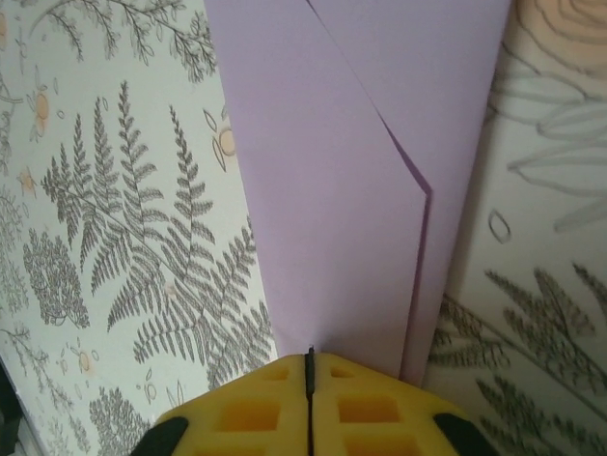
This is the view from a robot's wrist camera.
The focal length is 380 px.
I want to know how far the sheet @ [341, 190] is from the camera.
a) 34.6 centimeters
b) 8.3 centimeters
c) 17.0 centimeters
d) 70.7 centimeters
b
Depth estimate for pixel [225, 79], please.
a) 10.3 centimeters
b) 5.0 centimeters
a
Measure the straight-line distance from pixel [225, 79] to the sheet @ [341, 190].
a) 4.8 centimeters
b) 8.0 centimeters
a
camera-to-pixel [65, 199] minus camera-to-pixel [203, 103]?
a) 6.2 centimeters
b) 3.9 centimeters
a
